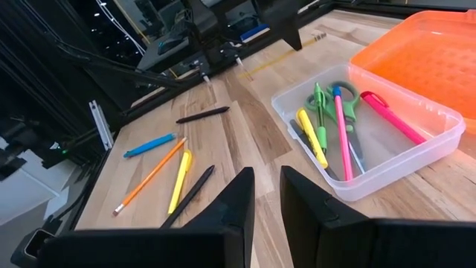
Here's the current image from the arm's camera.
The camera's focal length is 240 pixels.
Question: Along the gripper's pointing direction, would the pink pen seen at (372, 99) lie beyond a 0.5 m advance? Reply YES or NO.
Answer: NO

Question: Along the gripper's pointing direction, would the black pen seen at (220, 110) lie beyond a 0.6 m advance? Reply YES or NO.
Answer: NO

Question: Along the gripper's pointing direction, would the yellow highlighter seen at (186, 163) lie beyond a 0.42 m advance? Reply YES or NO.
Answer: NO

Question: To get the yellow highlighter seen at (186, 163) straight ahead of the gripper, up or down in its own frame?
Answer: down

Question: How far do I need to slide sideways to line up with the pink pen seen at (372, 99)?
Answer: 160 mm right

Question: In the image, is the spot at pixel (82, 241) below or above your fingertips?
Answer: below

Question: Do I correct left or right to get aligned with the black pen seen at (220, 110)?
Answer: left

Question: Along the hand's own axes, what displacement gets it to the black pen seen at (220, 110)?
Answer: 57 mm left / 76 mm down / 400 mm forward

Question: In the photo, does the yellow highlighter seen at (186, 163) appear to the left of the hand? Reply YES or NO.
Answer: YES

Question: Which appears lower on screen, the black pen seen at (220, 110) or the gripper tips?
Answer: the gripper tips

